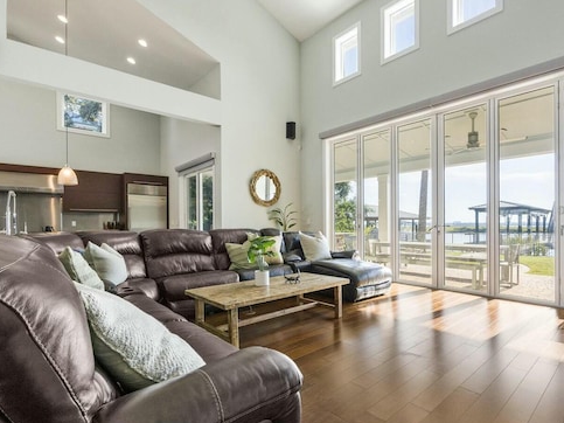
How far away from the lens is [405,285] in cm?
474

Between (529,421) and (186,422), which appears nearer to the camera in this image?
(186,422)

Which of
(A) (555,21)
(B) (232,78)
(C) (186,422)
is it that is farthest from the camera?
(B) (232,78)

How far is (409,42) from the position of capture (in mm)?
4856

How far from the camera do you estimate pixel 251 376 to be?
3.06 feet

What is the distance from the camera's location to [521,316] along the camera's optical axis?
3090mm

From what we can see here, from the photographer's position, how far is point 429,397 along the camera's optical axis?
69.5 inches

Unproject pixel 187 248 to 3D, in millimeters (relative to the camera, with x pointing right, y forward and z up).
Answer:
(-1185, 4073, -474)

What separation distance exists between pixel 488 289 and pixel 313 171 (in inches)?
149

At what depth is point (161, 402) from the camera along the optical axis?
2.67 feet

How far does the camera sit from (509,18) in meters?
3.70

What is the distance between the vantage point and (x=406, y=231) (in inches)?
195

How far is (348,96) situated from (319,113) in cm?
80

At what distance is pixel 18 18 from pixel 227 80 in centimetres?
420

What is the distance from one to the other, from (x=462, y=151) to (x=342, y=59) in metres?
3.10

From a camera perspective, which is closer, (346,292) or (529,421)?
(529,421)

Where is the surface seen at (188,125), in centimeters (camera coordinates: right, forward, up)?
(-206, 726, 191)

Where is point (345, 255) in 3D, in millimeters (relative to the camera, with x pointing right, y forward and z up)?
(957, 4596, -657)

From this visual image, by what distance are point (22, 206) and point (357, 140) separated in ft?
22.8

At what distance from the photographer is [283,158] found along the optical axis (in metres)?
6.57

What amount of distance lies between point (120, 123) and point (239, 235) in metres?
5.66

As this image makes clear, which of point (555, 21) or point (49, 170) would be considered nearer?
point (555, 21)

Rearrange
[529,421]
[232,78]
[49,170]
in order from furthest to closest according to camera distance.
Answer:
[49,170] → [232,78] → [529,421]
